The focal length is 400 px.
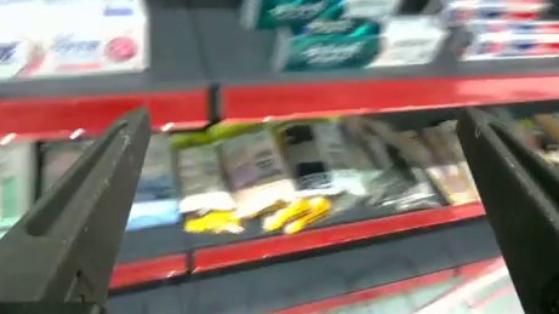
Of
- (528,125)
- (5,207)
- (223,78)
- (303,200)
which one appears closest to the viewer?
(223,78)

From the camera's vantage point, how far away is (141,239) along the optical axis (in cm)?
71.9

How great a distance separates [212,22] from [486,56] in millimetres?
385

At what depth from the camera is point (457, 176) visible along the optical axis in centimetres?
104.9

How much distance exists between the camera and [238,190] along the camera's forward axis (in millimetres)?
781

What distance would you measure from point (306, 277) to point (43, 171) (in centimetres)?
77.6

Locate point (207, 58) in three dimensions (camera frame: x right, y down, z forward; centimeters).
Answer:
(-7.7, -10.7, 42.8)

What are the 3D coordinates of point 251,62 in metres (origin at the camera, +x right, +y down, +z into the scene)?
(-0.031, -0.105, 0.439)

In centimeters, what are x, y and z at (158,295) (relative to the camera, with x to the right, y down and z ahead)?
(-31.8, 36.1, 106.6)

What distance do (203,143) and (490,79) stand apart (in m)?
0.549

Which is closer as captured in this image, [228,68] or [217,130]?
[228,68]

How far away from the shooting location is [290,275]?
119.6 centimetres

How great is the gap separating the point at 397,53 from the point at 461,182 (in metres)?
0.665

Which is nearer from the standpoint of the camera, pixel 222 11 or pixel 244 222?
pixel 222 11

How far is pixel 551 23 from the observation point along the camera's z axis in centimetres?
60.7

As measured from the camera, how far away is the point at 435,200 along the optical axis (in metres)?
0.993

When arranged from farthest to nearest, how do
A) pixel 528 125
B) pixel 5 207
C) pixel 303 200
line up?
pixel 528 125
pixel 303 200
pixel 5 207

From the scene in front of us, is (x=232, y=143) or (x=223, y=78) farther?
(x=232, y=143)

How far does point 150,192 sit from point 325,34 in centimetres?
46.1

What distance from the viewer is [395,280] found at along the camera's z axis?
1.287 m

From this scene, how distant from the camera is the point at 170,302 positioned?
1.067 metres

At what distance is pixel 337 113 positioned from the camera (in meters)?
0.478

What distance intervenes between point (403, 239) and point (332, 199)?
2.185ft
